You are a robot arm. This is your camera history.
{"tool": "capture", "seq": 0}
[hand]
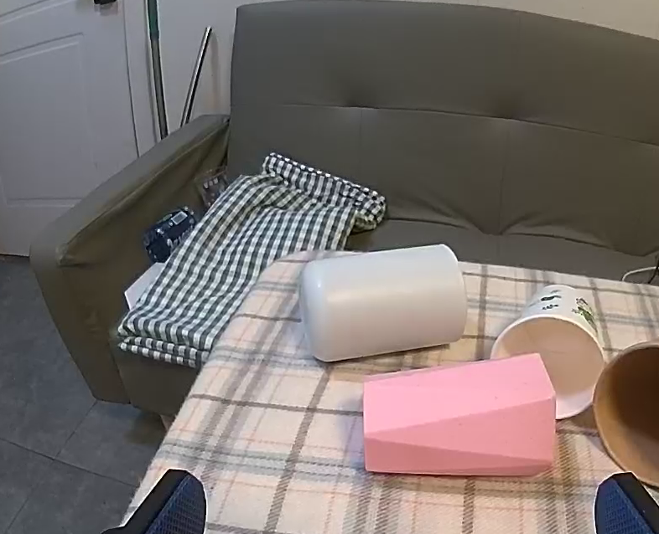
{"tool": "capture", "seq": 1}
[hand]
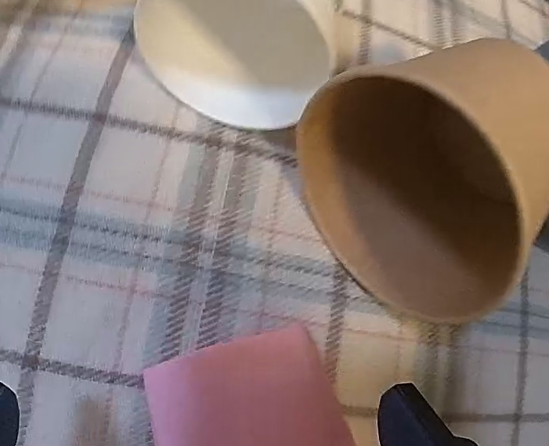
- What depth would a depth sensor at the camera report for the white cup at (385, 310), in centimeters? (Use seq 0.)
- The depth is 32.3 centimetres.
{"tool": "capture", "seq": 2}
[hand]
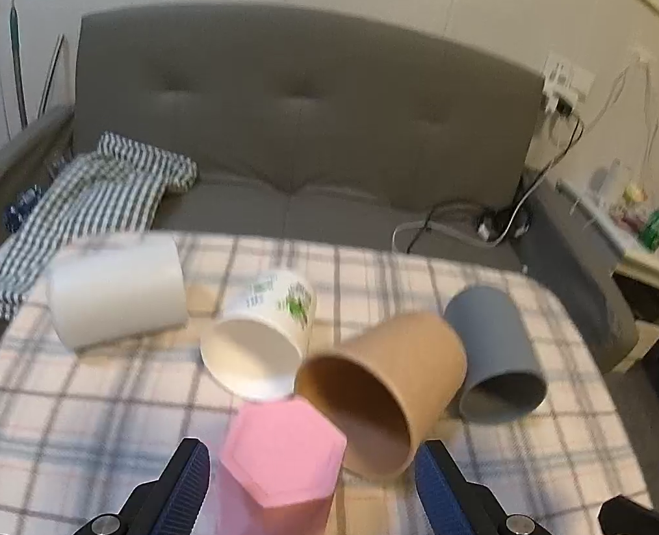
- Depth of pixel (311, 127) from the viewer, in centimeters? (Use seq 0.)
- 104.4 centimetres or so.
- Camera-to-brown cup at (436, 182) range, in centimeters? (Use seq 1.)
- Its depth is about 21.0 centimetres.
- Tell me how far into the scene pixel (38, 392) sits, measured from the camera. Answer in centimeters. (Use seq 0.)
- About 107.1 centimetres from the camera.
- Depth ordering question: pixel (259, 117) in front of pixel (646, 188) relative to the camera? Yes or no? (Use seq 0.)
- No.
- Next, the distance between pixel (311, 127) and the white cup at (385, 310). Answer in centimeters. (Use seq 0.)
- 79.1 centimetres or so.
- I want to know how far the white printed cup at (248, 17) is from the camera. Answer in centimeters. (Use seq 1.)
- Looks like 14.5 centimetres.
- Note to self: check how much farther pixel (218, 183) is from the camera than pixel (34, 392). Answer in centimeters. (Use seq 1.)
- Something like 4.3 centimetres.
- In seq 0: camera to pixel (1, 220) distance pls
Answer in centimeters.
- Depth: 162.5 centimetres.
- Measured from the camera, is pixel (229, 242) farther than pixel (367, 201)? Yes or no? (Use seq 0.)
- No.
